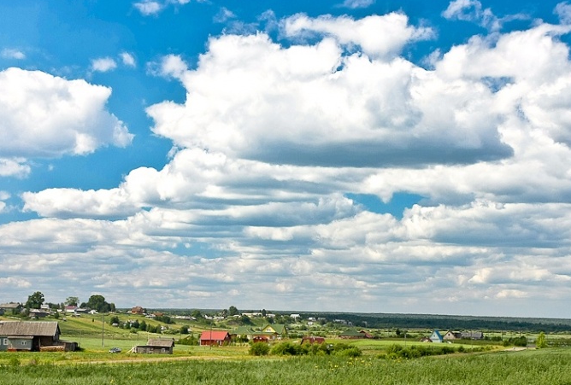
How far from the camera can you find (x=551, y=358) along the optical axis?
39907 mm

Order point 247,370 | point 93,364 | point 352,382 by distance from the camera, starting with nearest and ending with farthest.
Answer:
point 352,382 < point 247,370 < point 93,364

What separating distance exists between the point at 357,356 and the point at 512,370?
44.8 m

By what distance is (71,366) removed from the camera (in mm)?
43539

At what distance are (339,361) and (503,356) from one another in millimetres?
10621

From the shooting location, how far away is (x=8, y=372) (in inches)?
1492

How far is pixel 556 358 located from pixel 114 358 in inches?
2003

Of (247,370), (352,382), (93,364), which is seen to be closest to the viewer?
(352,382)

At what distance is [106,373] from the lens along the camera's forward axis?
37.2m

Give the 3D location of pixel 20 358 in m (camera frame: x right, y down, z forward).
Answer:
(-28.34, 17.87, 71.02)

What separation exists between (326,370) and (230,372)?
5031mm

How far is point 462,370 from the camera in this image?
31652mm

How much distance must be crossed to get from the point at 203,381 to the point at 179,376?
11.6ft

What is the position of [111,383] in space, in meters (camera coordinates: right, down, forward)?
(-7.76, 8.55, 29.65)

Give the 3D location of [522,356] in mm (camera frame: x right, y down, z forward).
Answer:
(15533, 10774, 44190)

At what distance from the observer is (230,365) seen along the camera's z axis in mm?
42225

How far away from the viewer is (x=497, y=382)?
2608 centimetres

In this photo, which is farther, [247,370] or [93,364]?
[93,364]

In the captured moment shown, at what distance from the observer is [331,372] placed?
32381mm

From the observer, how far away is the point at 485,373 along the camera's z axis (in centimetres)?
2927

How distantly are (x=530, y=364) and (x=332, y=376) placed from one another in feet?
36.5
